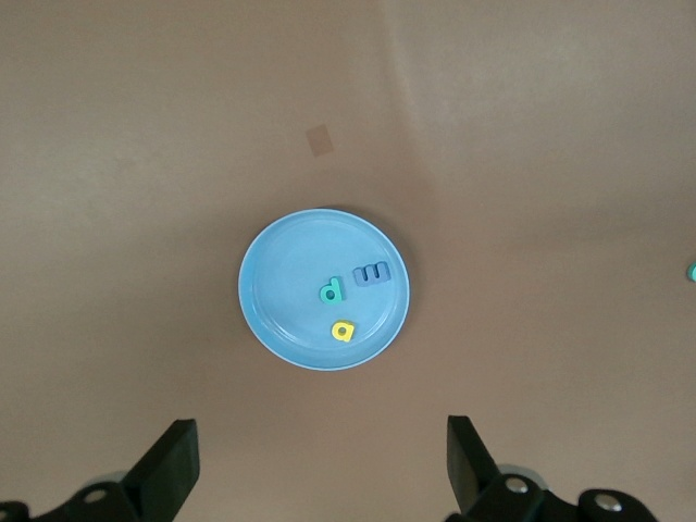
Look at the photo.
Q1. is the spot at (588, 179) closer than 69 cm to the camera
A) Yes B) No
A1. A) Yes

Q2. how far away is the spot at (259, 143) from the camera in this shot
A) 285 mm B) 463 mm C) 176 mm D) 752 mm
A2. B) 463 mm

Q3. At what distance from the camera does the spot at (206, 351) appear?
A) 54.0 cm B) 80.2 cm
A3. A) 54.0 cm

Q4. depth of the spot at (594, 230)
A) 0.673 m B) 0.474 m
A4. B) 0.474 m

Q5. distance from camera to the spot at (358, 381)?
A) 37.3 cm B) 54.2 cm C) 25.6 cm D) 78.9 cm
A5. B) 54.2 cm

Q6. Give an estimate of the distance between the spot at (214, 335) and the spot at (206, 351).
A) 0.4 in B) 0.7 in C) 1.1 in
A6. C) 1.1 in

